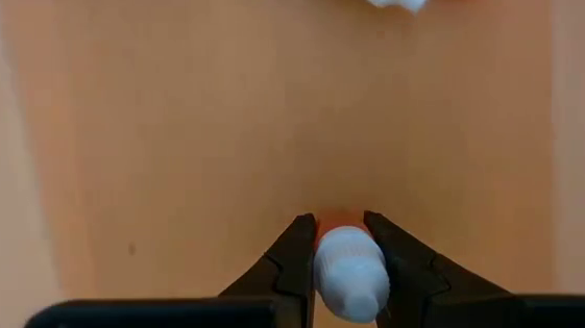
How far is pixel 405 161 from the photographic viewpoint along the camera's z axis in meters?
0.107

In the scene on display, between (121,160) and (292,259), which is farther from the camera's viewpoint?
(121,160)

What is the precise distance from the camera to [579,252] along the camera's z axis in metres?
0.108

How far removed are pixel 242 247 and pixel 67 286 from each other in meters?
0.063

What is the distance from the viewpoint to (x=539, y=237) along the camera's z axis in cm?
10.8

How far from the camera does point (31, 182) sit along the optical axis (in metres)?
0.113

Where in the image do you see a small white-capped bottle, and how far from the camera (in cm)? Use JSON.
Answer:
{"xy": [350, 273], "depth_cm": 7.0}

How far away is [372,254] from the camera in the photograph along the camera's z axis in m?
0.074

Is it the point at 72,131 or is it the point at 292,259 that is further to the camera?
the point at 72,131

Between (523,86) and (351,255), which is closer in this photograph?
(351,255)

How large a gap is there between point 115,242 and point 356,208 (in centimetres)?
8.1

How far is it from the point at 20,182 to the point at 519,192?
0.164m

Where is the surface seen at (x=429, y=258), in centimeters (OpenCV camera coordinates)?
(2.9, 2.0, 7.0)

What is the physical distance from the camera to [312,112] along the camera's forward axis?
0.348 feet

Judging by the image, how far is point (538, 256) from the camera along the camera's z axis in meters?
0.109

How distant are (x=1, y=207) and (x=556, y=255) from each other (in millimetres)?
186

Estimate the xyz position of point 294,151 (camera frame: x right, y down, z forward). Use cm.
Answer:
(0.1, -0.4, 10.8)

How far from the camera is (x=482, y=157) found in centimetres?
10.6
